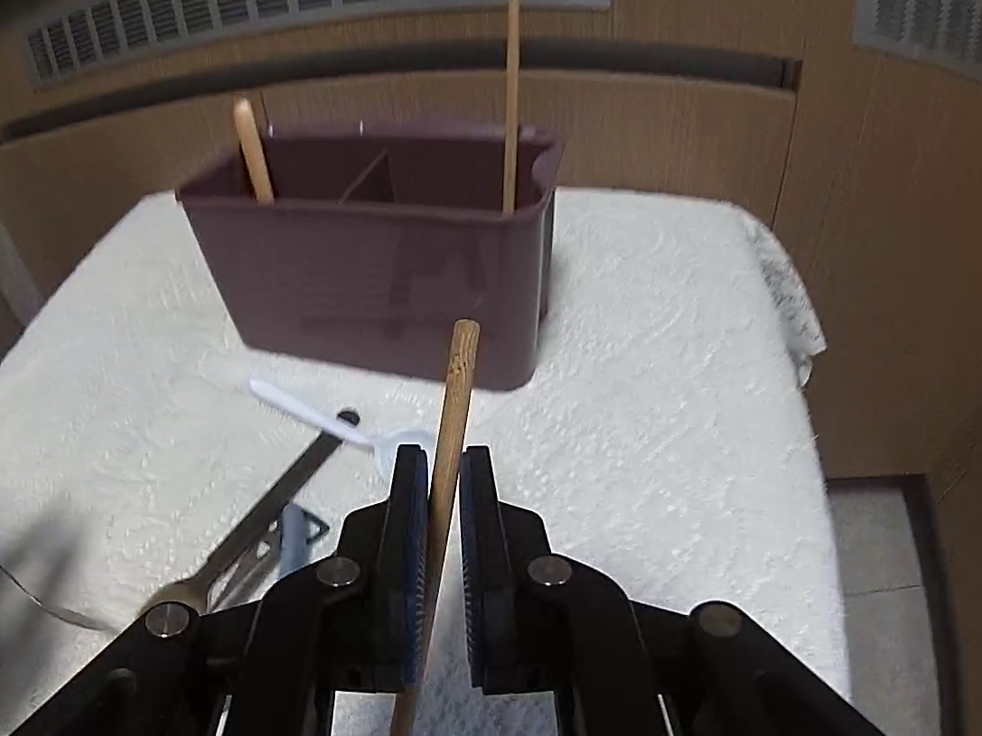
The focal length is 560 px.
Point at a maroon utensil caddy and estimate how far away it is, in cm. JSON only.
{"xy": [388, 239], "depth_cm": 23.2}
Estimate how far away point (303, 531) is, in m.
0.228
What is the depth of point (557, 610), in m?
0.071
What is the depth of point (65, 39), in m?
0.416
